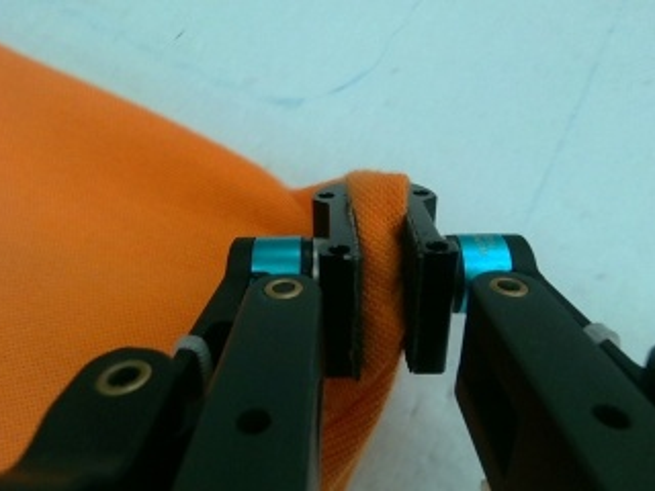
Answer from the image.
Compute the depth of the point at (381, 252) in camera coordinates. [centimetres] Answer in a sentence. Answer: The distance between the lens and the point at (381, 252) is 9.9cm.
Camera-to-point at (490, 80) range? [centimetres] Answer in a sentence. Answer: The estimated depth of the point at (490, 80) from the camera is 16.1cm.
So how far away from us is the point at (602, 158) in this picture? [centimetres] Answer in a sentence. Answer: Looking through the camera, the point at (602, 158) is about 14.4cm away.
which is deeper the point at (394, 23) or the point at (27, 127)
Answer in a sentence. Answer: Between the point at (394, 23) and the point at (27, 127), the more distant from the lens is the point at (394, 23).
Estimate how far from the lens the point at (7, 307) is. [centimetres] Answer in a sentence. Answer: The point at (7, 307) lies at roughly 11.8cm from the camera.
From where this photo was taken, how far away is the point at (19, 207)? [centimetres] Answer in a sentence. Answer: From the viewpoint of this photo, the point at (19, 207) is 13.5cm away.
